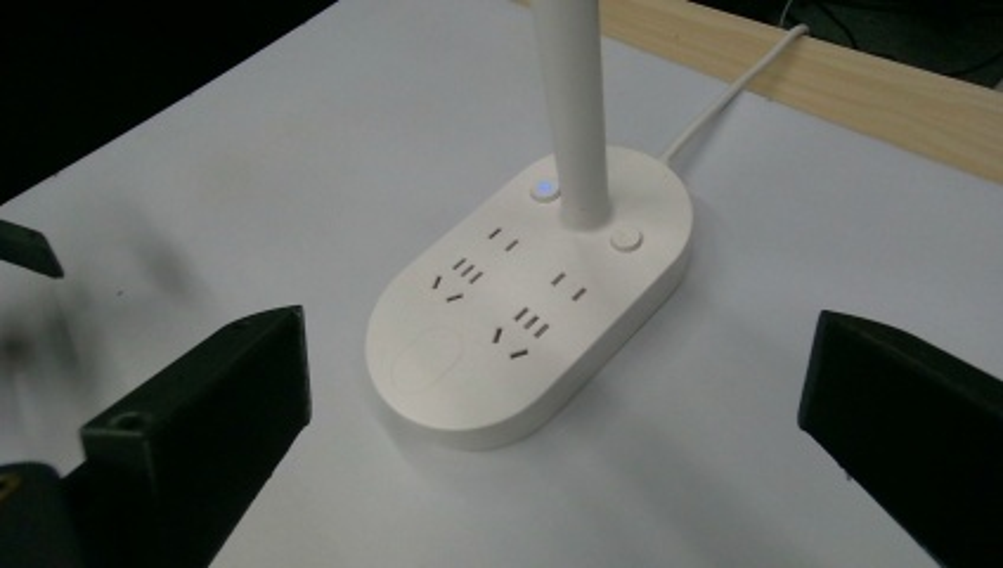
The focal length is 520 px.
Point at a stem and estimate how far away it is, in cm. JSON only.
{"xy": [573, 107], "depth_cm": 19.1}
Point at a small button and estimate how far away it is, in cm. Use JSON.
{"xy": [540, 188], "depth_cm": 26.6}
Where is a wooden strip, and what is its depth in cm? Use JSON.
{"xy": [855, 88], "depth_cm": 32.7}
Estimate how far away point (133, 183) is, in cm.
40.6
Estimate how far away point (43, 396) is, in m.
0.30
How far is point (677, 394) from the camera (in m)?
0.23
